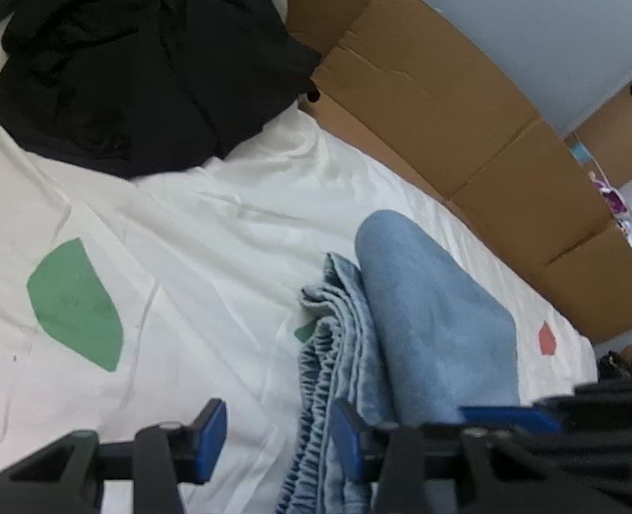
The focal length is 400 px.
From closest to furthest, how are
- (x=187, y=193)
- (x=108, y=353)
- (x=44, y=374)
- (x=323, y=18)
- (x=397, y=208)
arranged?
1. (x=44, y=374)
2. (x=108, y=353)
3. (x=187, y=193)
4. (x=397, y=208)
5. (x=323, y=18)

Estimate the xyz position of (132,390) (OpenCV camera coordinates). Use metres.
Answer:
(-0.098, 0.070, 0.188)

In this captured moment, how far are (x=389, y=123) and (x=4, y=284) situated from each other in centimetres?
57.3

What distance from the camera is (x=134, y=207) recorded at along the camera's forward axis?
0.248 meters

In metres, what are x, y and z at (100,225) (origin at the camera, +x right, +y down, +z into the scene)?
(-0.136, -0.024, 0.225)

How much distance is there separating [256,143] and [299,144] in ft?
0.189

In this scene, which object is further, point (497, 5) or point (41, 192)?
point (497, 5)

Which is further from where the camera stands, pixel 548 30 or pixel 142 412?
pixel 548 30

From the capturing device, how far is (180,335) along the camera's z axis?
0.224m

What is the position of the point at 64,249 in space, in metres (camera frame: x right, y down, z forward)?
(-0.149, -0.008, 0.203)

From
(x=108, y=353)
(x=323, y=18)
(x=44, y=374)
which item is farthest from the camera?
(x=323, y=18)

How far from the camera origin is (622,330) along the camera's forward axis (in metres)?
0.604

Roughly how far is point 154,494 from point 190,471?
2.5cm

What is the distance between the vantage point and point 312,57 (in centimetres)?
37.5

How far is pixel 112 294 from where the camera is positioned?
0.685ft

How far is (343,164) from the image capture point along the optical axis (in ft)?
1.471

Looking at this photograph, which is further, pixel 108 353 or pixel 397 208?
pixel 397 208

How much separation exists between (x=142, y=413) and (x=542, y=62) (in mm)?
670

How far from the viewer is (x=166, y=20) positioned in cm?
27.5

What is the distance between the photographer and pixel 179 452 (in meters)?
0.083

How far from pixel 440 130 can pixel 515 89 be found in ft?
0.466

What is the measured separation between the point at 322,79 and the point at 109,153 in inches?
17.32

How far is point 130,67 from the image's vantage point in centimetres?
26.4
